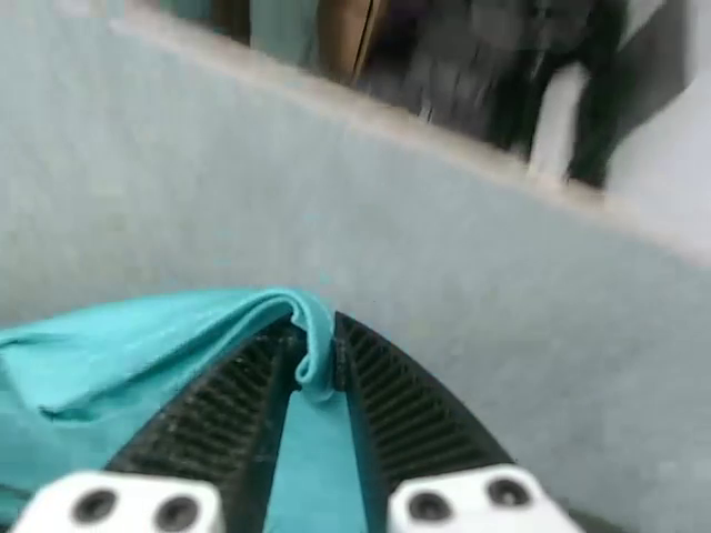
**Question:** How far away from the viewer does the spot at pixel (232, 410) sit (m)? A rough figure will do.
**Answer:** 0.10m

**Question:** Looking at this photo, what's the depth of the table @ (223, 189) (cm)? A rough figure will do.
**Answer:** 32cm

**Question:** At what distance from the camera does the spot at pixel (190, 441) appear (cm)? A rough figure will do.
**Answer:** 9cm

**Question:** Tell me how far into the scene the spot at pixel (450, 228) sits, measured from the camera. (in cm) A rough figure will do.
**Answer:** 33cm

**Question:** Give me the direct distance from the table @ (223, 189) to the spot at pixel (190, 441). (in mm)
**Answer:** 248mm

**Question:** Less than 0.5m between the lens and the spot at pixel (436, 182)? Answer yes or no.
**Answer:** yes

